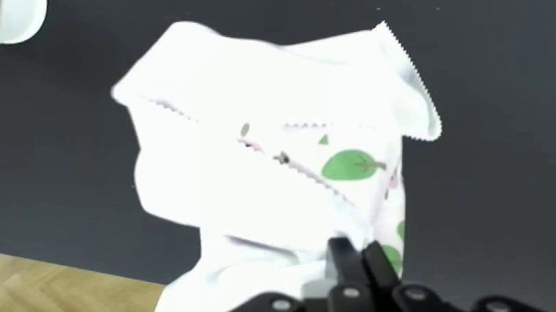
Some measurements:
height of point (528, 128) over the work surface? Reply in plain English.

Point (528, 128) is 0.0cm above the work surface.

